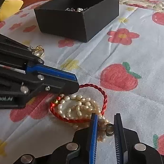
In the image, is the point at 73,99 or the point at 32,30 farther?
the point at 32,30

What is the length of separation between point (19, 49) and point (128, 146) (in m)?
0.15

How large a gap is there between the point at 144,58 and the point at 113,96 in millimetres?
80

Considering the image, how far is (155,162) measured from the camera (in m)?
0.06

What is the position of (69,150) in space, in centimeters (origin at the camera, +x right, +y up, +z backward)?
(-0.8, -3.8, -7.7)

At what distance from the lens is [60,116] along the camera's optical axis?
0.15 meters

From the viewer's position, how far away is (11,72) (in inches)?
4.62

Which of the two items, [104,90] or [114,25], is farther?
[114,25]

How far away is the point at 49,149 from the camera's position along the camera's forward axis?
0.13m

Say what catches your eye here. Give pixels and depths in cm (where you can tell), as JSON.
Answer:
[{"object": "black box", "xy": [80, 15], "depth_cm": 20.8}, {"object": "pearl necklace", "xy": [77, 105]}]

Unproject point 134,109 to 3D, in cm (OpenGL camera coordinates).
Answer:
(5.5, -2.9, -14.6)

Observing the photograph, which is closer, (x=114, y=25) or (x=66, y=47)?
(x=66, y=47)

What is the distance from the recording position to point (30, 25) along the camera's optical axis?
1.128ft

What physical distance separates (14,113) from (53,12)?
17.4 cm

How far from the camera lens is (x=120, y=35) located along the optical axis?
0.801 feet

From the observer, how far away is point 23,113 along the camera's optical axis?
0.551 ft

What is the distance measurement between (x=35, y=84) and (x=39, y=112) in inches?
1.97

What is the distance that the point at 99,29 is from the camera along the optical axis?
0.26 m
